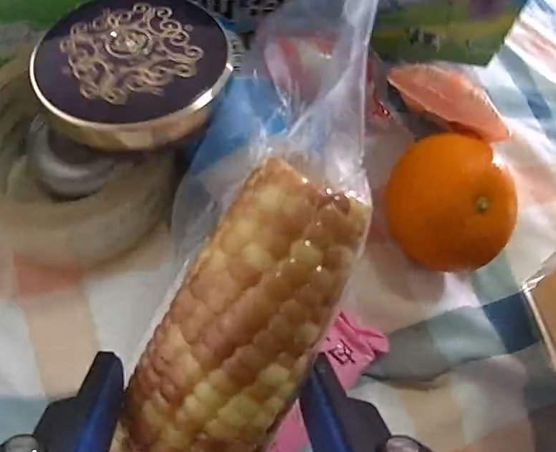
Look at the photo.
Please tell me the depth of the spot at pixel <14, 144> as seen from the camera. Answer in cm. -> Approximately 16.3cm.
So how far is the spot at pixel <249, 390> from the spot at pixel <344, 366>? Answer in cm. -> Approximately 7.8cm.
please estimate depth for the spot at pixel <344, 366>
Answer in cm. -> Approximately 16.5cm.
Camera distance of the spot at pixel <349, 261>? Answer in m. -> Approximately 0.103m.
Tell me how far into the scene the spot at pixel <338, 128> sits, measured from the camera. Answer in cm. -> Approximately 10.7cm.
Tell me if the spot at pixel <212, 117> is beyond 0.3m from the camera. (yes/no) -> No.
